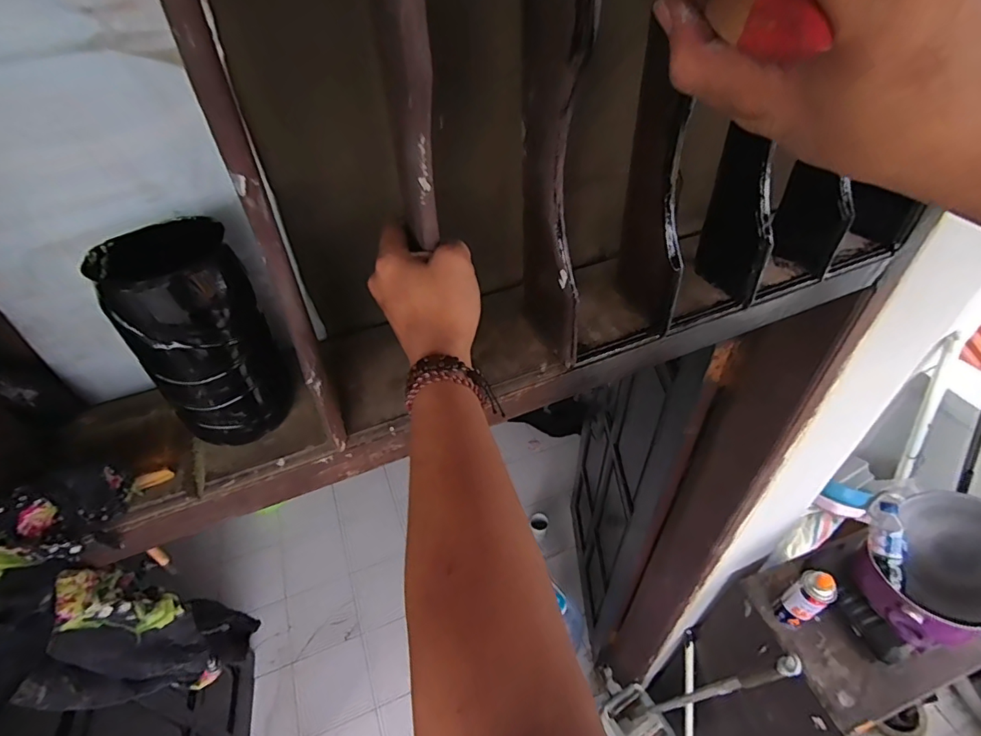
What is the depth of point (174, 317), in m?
0.314
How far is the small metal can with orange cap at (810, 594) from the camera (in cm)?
107.6
